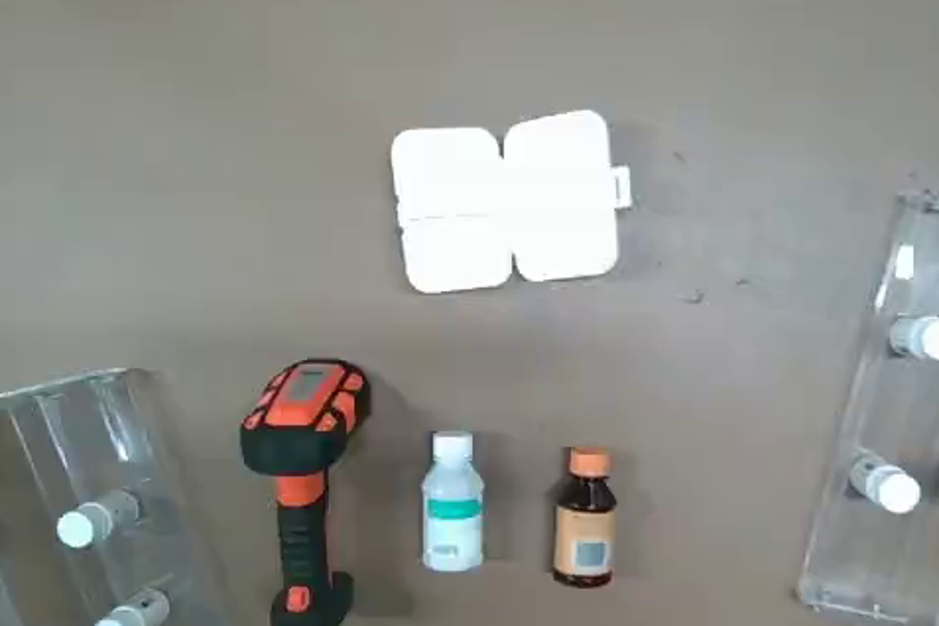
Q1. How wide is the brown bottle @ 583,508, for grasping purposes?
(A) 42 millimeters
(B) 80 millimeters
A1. A

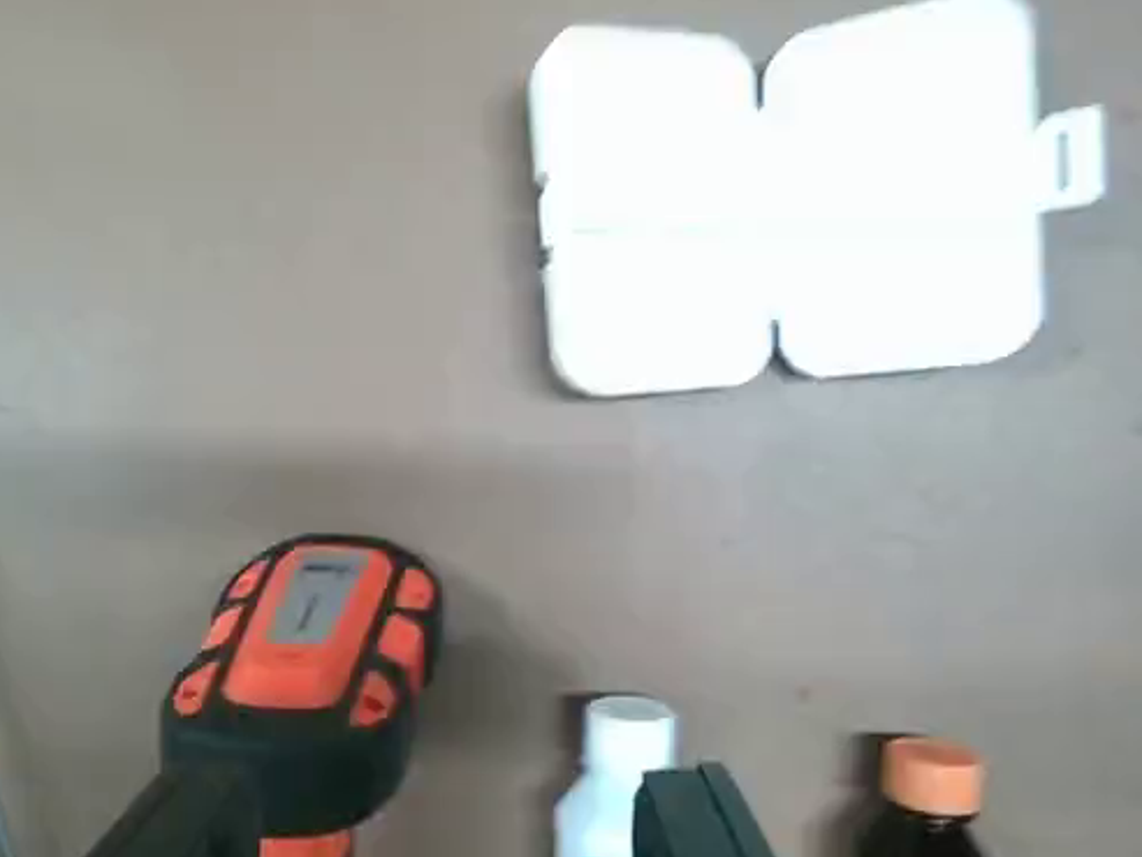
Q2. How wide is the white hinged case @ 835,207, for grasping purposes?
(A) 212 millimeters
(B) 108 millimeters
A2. B

